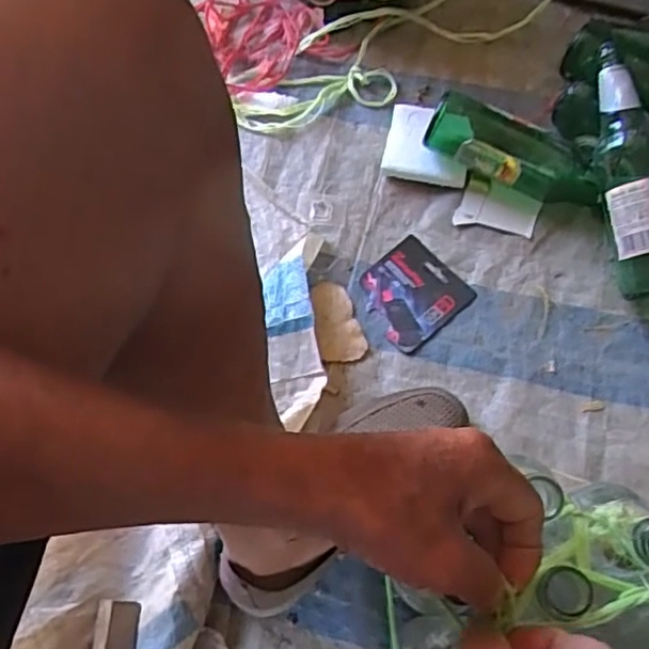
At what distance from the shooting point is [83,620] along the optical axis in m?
0.574

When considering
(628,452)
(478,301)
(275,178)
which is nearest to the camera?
(628,452)

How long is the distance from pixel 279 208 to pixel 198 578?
423mm

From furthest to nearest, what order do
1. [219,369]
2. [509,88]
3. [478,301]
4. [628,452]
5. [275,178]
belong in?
[509,88] > [275,178] > [478,301] > [628,452] > [219,369]

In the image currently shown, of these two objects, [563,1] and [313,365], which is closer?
[313,365]

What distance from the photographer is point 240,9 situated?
0.939 metres

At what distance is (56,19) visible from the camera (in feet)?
0.704

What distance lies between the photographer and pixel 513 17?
929mm

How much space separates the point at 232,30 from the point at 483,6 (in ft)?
1.183

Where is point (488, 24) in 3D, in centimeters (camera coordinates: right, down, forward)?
(23.3, -42.8, 93.6)

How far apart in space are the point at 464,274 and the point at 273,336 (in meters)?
0.231

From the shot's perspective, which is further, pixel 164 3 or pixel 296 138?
pixel 296 138

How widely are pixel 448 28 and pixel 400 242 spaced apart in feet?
1.237

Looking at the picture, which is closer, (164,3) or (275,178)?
(164,3)

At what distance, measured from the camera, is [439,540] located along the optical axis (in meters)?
0.291

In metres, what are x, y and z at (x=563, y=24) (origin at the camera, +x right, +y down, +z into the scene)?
(0.331, -0.417, 0.911)

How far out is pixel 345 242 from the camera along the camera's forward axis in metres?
0.767

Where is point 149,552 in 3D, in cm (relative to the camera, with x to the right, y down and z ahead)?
(-16.0, 20.9, 60.3)

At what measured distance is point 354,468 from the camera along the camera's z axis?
0.283 m

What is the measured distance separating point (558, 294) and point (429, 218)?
6.69 inches

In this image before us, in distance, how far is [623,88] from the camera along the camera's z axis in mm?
695

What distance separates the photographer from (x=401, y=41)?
0.913 m

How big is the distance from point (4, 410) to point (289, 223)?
1.904 feet
